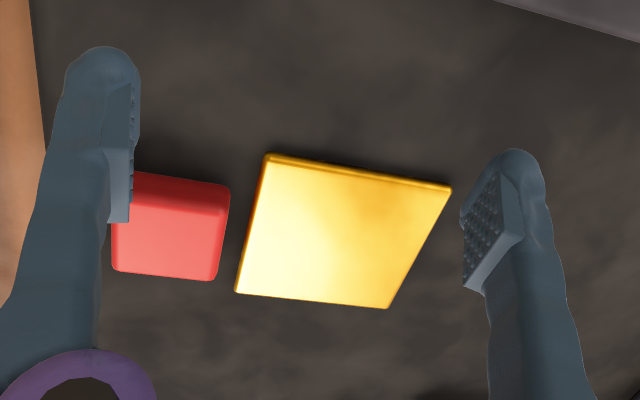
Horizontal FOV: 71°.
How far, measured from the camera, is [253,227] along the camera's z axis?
18.7cm

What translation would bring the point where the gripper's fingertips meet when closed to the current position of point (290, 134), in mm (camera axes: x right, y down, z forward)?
(-10, -7, 33)

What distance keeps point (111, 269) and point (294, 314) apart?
9.1 centimetres

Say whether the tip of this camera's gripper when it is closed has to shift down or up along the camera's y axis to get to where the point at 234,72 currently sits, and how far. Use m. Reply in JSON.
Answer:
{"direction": "up", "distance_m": 0.025}

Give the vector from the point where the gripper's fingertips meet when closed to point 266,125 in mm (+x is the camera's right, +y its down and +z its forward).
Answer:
(-19, -10, 30)

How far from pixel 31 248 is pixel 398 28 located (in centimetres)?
12.2

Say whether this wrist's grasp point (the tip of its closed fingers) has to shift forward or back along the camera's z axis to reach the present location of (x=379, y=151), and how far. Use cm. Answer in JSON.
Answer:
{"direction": "forward", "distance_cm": 4.1}

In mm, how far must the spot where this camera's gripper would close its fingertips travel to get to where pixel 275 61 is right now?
36

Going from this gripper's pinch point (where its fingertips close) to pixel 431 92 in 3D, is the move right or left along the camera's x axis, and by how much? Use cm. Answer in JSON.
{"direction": "right", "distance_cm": 4.1}

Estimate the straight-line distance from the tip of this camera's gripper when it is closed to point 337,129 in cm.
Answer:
3.5

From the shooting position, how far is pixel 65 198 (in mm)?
80

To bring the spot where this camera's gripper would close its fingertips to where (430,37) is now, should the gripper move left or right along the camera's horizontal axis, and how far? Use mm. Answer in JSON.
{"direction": "right", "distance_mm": 37}

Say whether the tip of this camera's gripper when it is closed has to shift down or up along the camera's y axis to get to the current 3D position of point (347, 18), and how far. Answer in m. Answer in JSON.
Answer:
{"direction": "up", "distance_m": 0.040}

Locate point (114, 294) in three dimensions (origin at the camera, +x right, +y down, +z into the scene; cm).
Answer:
(-9.8, 4.5, 21.3)

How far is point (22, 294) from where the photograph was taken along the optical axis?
6.4 centimetres

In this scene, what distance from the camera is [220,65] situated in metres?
0.149

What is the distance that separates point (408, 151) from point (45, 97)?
13.2 cm

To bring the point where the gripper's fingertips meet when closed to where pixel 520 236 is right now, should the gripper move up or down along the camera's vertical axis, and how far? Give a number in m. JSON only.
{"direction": "down", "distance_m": 0.026}

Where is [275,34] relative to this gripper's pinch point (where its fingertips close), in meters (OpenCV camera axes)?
(-0.014, -0.036, 0.010)

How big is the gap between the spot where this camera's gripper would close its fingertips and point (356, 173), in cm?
4.3
